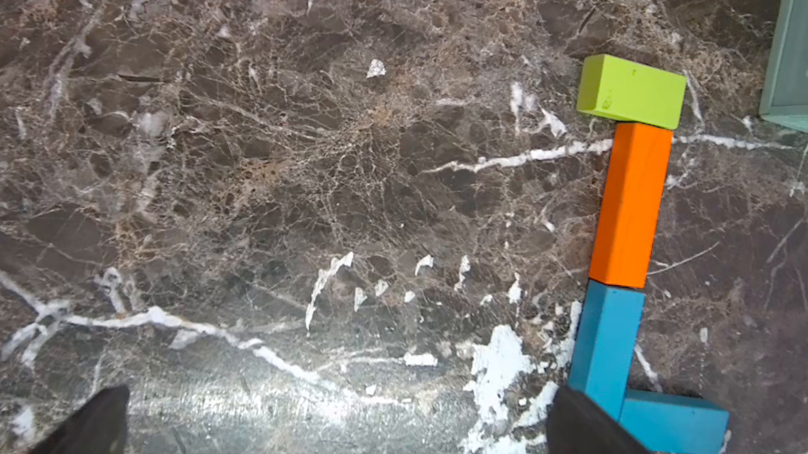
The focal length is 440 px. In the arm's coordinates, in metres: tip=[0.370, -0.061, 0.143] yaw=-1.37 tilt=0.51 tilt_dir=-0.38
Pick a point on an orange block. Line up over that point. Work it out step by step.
Orange block: at (644, 142)
Where the gripper would land: (263, 262)
Error right in the picture ≈ 0.217 m
Error up in the picture ≈ 0.055 m
Picture right, in the arm's axes = (cos(yaw), sin(yaw)) = (cos(-1.37), sin(-1.37)) = (0.199, -0.980)
Picture up, in the arm's axes = (-sin(yaw), cos(yaw)) = (0.980, 0.199)
Move = error right · picture right + error up · picture up = 0.217 · (0.199, -0.980) + 0.055 · (0.980, 0.199) = (0.097, -0.202) m
Goal = tip + move = (0.370, -0.061) + (0.097, -0.202) = (0.467, -0.263) m
Distance to move = √(0.097² + (-0.202)²) = 0.224 m
Already lined up (within 0.02 m)? 0.224 ≥ 0.02, so no
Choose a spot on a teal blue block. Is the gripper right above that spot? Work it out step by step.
Teal blue block: at (613, 306)
Where the gripper would land: (263, 262)
Error right in the picture ≈ 0.201 m
Error up in the picture ≈ -0.035 m
Picture right, in the arm's axes = (cos(yaw), sin(yaw)) = (cos(-1.37), sin(-1.37)) = (0.199, -0.980)
Picture up, in the arm's axes = (-sin(yaw), cos(yaw)) = (0.980, 0.199)
Move = error right · picture right + error up · picture up = 0.201 · (0.199, -0.980) + (-0.035) · (0.980, 0.199) = (0.006, -0.204) m
Goal = tip + move = (0.370, -0.061) + (0.006, -0.204) = (0.376, -0.265) m
Distance to move = √(0.006² + (-0.204)²) = 0.204 m
Lined up (within 0.02 m)? 0.204 ≥ 0.02, so no
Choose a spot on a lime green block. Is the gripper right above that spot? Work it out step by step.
Lime green block: at (626, 90)
Where the gripper would land: (263, 262)
Error right in the picture ≈ 0.202 m
Error up in the picture ≈ 0.082 m
Picture right, in the arm's axes = (cos(yaw), sin(yaw)) = (cos(-1.37), sin(-1.37)) = (0.199, -0.980)
Picture up, in the arm's axes = (-sin(yaw), cos(yaw)) = (0.980, 0.199)
Move = error right · picture right + error up · picture up = 0.202 · (0.199, -0.980) + 0.082 · (0.980, 0.199) = (0.121, -0.182) m
Goal = tip + move = (0.370, -0.061) + (0.121, -0.182) = (0.491, -0.243) m
Distance to move = √(0.121² + (-0.182)²) = 0.219 m
Lined up (within 0.02 m)? 0.219 ≥ 0.02, so no
